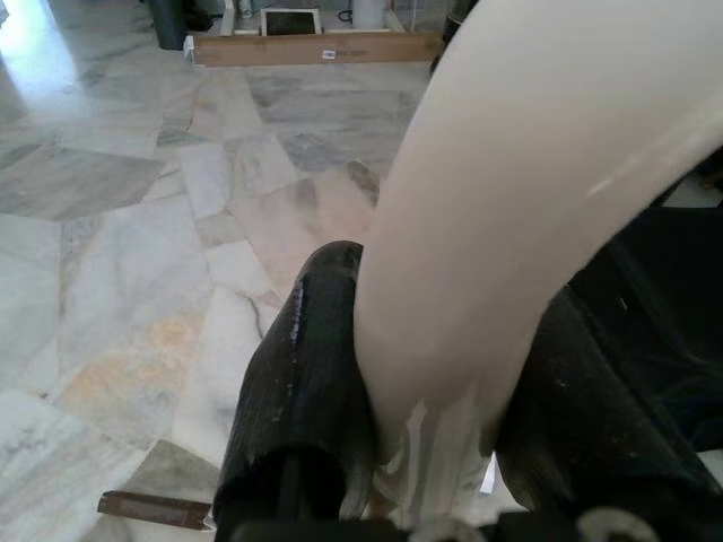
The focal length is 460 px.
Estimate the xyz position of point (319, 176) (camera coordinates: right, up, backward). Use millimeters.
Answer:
(-120, 257, -1322)

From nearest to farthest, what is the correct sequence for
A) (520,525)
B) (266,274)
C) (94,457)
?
(520,525)
(94,457)
(266,274)

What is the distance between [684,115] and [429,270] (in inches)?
1.73

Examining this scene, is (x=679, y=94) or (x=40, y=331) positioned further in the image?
(x=40, y=331)

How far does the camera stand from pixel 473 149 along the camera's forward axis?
0.07 meters

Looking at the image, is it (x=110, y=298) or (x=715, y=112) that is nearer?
(x=715, y=112)

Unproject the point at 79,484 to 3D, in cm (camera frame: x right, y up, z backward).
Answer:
(-44.5, -34.8, -72.4)

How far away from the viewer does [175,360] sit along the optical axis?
0.88 meters

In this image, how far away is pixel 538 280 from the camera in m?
0.08

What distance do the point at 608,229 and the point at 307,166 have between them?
1.32m

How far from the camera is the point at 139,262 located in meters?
1.05

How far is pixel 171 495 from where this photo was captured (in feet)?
2.35

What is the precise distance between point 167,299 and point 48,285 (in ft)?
0.88

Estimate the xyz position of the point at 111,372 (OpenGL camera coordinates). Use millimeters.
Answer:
(-470, -201, -860)

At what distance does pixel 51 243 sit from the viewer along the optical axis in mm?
1087

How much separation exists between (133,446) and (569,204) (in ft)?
2.86

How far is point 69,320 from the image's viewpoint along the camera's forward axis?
3.068ft

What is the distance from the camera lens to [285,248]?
1108mm

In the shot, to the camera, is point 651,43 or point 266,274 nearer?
point 651,43

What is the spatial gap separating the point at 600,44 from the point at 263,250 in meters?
1.07

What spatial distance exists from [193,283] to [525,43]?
103.0 centimetres

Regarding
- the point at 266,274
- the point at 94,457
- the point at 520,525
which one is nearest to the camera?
the point at 520,525

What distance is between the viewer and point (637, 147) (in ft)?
0.21
